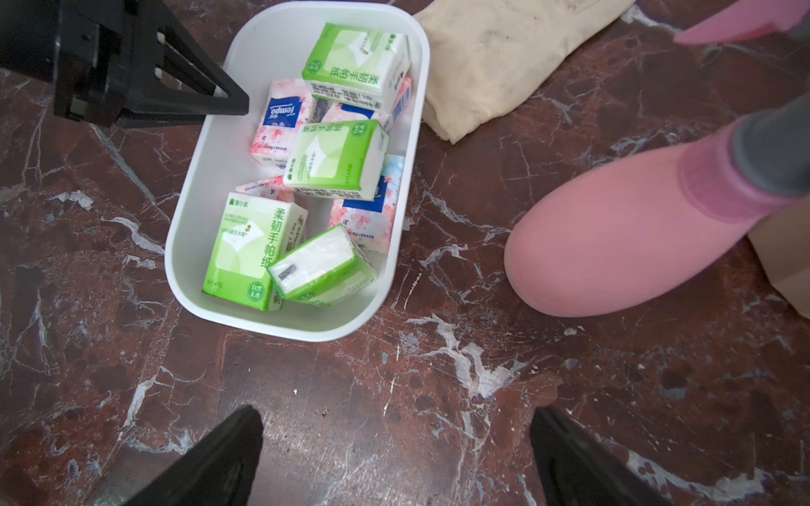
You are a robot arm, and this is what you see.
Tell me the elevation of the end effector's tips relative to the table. 13.8 centimeters
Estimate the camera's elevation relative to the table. 24.2 centimeters
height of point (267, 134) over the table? 3.3 centimeters
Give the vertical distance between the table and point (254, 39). 6.3 centimeters
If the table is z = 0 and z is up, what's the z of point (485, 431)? 0.0 centimeters
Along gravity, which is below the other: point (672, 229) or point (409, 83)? point (409, 83)
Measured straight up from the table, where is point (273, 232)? 6.1 centimeters
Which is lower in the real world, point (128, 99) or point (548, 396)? point (548, 396)
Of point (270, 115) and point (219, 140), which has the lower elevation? point (270, 115)
